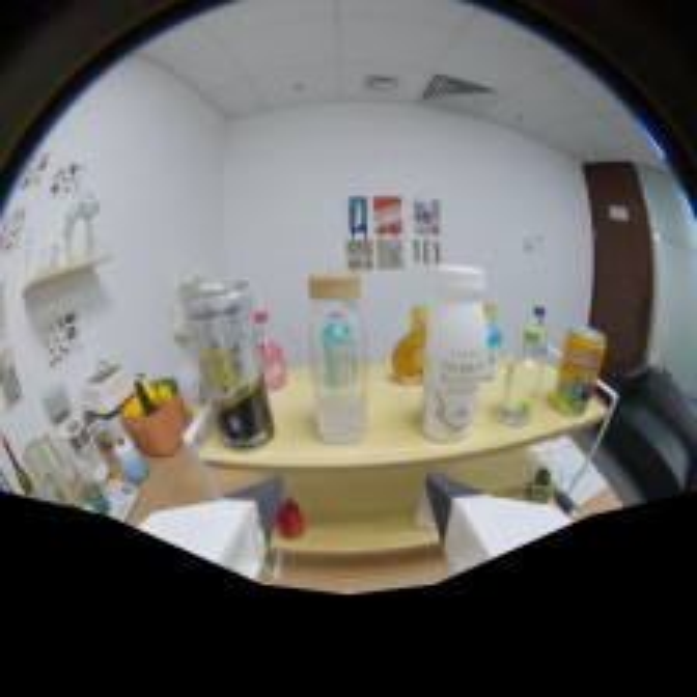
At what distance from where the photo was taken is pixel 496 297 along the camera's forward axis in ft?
6.624

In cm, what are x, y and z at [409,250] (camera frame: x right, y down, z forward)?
(44.9, -74.4, 189.5)

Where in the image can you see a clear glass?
(518, 381)

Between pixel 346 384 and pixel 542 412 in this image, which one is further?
pixel 542 412

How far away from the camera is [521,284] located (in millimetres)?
1976

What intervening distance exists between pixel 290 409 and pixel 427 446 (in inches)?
5.92

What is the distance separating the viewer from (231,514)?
7.8 cm

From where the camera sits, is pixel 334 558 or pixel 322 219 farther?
pixel 322 219

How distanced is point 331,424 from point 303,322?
191.4cm

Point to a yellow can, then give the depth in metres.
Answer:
(580,371), 0.205 metres

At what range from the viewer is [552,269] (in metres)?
1.917

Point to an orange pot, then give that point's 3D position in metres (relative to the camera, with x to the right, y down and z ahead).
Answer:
(157, 424), at (-0.511, 0.199, 0.573)

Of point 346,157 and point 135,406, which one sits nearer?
point 135,406

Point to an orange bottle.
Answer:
[412,346]

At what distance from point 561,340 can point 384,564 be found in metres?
2.848

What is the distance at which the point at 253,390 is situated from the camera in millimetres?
210

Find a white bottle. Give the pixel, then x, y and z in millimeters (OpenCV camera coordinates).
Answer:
(455, 374), at (83, 19, 199)

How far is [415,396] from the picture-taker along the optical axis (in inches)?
11.88

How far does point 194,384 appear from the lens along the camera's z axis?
2.198 ft

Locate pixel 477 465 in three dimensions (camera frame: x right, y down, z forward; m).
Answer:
(0.219, 0.195, 0.395)

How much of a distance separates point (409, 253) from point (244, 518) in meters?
2.044

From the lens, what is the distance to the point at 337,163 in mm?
1655

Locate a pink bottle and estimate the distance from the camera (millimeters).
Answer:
[269,350], 319 millimeters
